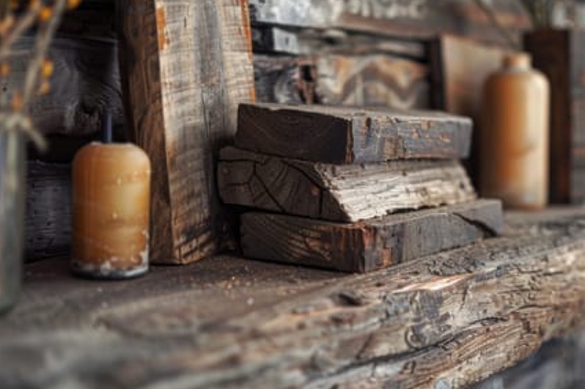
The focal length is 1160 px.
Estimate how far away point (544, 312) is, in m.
0.963
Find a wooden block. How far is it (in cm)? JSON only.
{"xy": [368, 235], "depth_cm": 87.6}
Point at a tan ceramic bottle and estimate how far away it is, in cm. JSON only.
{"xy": [515, 135], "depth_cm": 115.4}
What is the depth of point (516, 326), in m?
0.928
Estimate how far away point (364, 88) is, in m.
1.110
